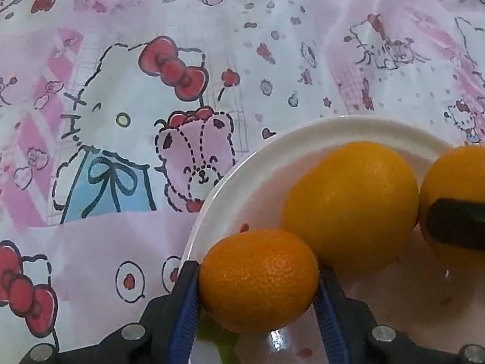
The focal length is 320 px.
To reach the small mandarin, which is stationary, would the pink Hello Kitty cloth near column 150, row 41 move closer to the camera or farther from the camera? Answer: closer
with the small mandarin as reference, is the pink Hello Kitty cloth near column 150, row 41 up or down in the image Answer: up
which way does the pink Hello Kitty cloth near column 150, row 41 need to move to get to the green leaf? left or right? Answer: right
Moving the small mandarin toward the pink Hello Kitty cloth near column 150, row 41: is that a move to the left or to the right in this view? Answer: left
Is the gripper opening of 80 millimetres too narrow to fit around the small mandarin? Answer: No.
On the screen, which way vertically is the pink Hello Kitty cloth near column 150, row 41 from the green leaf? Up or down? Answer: up
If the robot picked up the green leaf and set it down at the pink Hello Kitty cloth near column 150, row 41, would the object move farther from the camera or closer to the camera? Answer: farther
